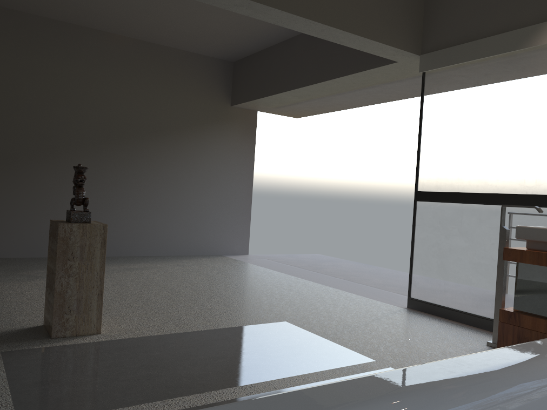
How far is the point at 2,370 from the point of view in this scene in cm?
236

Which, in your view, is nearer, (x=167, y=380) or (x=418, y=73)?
(x=167, y=380)

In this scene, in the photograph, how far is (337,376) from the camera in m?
2.58

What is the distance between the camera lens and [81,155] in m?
6.25

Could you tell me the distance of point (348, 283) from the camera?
5.55 meters

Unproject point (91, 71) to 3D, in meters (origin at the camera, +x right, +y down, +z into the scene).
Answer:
(-2.39, -1.76, 6.27)

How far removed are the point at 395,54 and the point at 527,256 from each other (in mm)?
2226

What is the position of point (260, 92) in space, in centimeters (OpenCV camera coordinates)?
(-18, -158, 668)

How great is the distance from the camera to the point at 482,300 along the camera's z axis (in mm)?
8939

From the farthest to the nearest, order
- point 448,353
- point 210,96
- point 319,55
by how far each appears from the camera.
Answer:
point 210,96
point 319,55
point 448,353

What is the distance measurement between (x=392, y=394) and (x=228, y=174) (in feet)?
21.3

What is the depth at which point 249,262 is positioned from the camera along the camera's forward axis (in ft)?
22.3

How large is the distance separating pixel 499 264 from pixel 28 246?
17.4 ft

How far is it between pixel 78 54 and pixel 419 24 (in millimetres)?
4270

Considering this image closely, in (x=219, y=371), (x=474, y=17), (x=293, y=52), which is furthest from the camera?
(x=293, y=52)

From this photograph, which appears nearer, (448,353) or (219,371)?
(219,371)

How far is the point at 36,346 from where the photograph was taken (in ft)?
9.00

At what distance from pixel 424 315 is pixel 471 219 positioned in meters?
2.73

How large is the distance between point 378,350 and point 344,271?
11.4 ft

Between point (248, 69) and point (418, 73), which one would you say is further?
point (248, 69)

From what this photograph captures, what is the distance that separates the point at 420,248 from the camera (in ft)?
23.3

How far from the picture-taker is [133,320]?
3412 millimetres

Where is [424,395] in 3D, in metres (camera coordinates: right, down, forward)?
(0.35, 0.44, 1.11)
